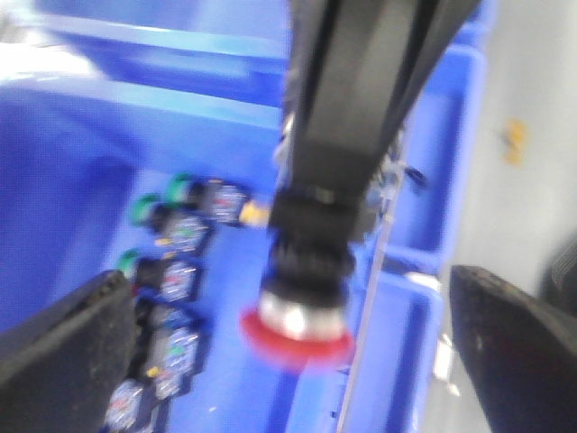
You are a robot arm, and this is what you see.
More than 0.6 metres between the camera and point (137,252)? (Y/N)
N
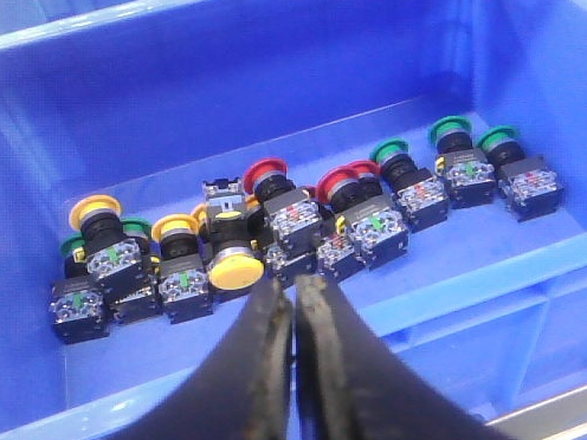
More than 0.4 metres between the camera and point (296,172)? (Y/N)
Y
